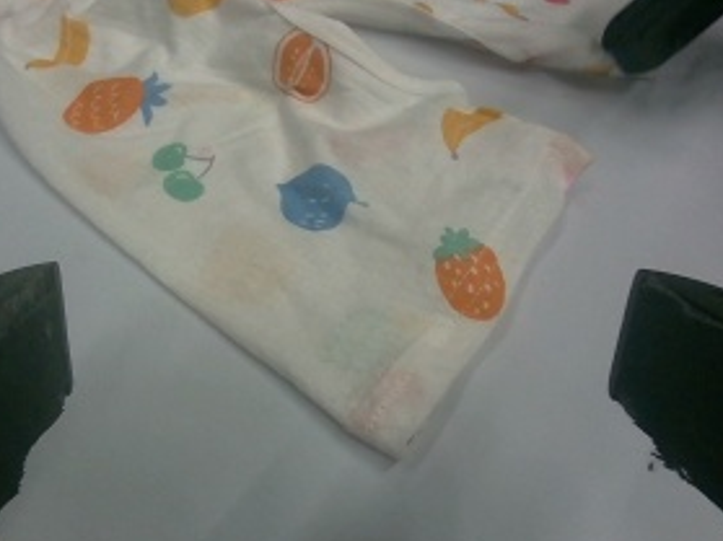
When you look at this photo, can you tell me which of the two, the surface at (651, 482) or the surface at (24, 506), is positioned farther away from the camera that took it?
The surface at (651, 482) is deeper.
What's the distance between the surface at (462, 428) and the surface at (24, 506)? A rough figure will do.
Best guess: 4 inches.
Give the 3D distance separating the surface at (651, 482) and the surface at (387, 244). A rough figure will do.
Straight line: 4 inches.
Please identify which of the surface at (146, 231) and the surface at (208, 47) is nearest the camera.
The surface at (146, 231).
Is the surface at (462, 428) more in the foreground than the surface at (387, 244)? Reply YES or NO.
YES.
How far off is the surface at (566, 265) from whoever took this picture? A rough figure will do.
8 inches.
